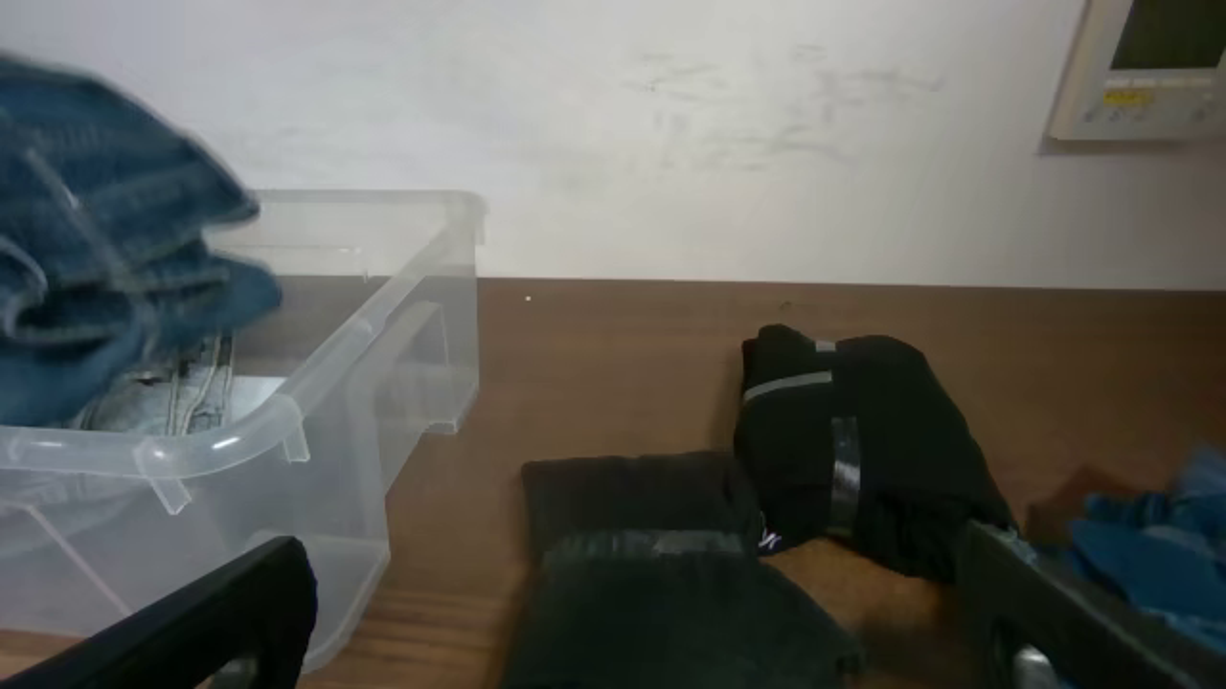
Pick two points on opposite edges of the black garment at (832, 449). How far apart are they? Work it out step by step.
Physical size ≈ 12.3 cm
Opposite edges: (736, 439), (985, 466)
Size in pixels = √((985 − 736)² + (466 − 439)²) = 250 px
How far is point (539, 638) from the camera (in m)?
0.239
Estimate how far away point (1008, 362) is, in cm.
48.3
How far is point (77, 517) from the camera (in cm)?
21.8
